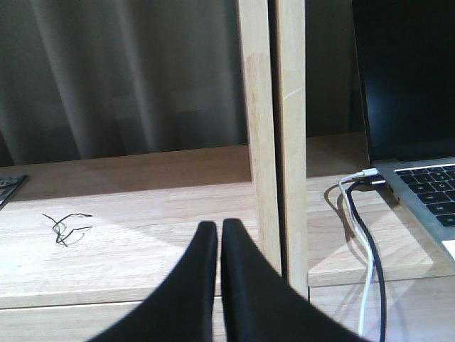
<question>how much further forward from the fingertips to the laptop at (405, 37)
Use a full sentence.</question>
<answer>Only counting the approach direction, the laptop at (405, 37) is forward of the fingertip plane by 14.7 inches.</answer>
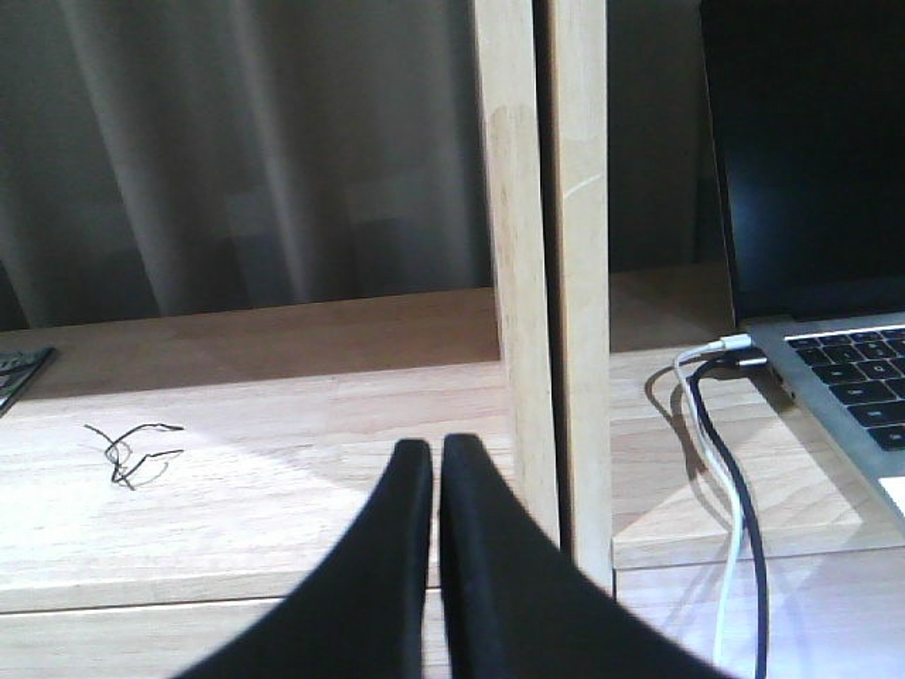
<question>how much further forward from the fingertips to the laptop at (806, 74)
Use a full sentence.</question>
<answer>Only counting the approach direction, the laptop at (806, 74) is forward of the fingertip plane by 14.7 inches.</answer>
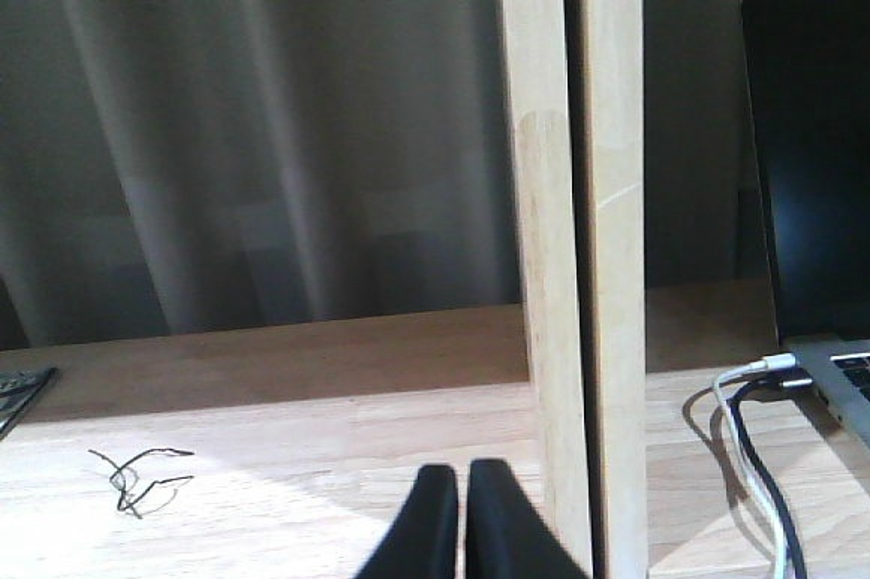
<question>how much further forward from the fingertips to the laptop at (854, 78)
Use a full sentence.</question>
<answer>Only counting the approach direction, the laptop at (854, 78) is forward of the fingertip plane by 14.7 inches.</answer>
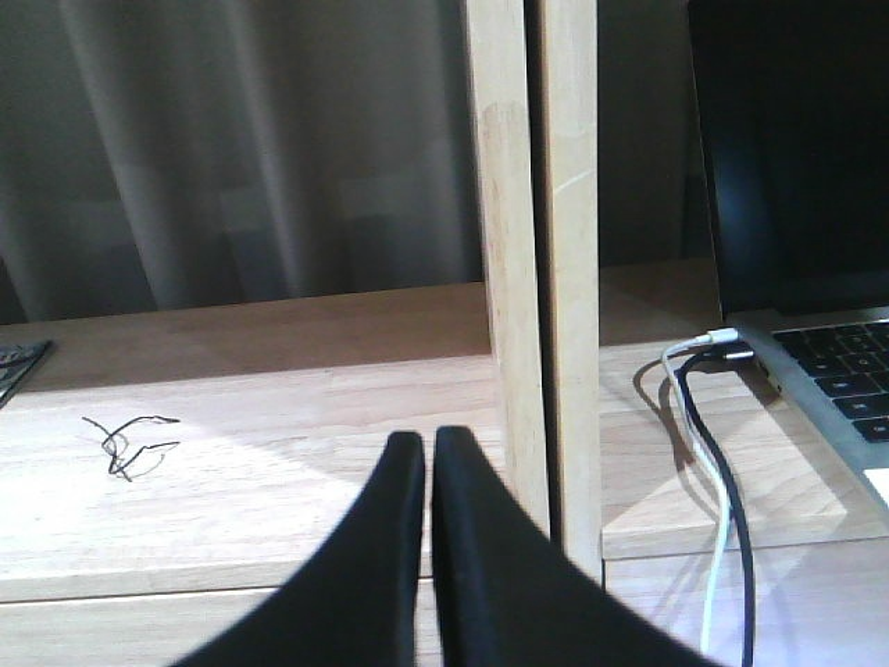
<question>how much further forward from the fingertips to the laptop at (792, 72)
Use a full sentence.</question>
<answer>Only counting the approach direction, the laptop at (792, 72) is forward of the fingertip plane by 14.7 inches.</answer>
